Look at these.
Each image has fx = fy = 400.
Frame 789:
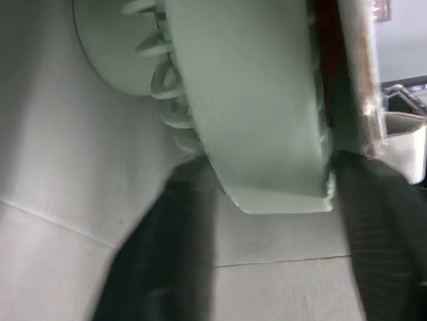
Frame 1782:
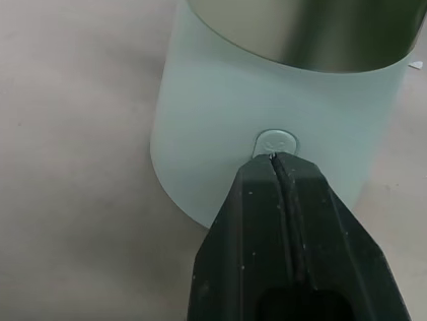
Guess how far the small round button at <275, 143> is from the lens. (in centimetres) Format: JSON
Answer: {"result_cm": 9.8}
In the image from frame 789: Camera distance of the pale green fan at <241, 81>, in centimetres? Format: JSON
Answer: {"result_cm": 7.6}
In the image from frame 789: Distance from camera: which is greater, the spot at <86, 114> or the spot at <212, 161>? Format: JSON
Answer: {"result": "spot at <86, 114>"}
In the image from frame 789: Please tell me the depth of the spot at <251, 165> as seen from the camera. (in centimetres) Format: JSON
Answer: {"result_cm": 9.0}
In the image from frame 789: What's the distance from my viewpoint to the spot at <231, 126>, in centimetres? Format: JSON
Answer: {"result_cm": 8.2}
